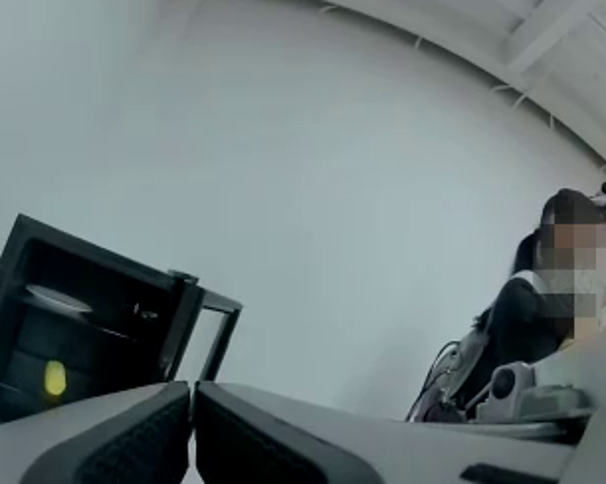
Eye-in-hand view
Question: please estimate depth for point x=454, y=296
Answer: The camera is 1.47 metres from point x=454, y=296.

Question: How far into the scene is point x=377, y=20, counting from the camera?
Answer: I'd estimate 1.66 metres.

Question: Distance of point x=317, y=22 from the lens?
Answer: About 1.54 metres.

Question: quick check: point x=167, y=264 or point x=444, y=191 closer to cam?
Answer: Point x=167, y=264 is closest.

